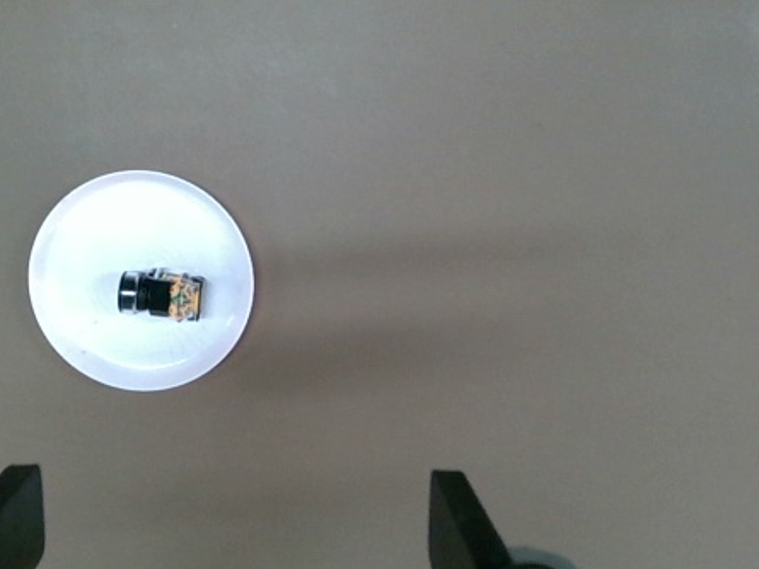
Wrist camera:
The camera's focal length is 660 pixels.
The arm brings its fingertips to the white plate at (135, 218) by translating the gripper 110 millimetres to the left, 37 millimetres up and 395 millimetres forward.
